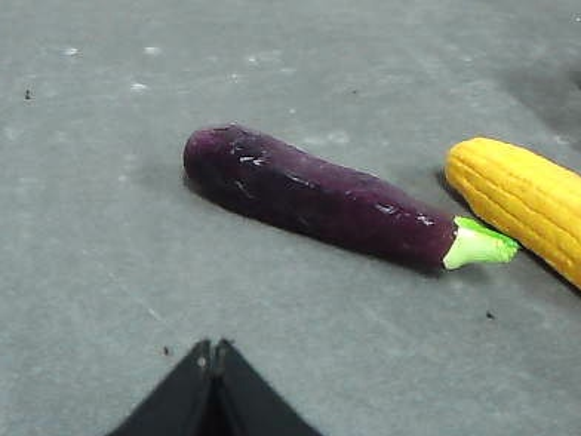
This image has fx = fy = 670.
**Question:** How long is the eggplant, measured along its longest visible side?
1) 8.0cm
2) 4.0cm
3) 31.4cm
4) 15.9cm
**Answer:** 4

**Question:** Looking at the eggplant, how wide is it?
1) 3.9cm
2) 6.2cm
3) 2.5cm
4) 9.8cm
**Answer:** 1

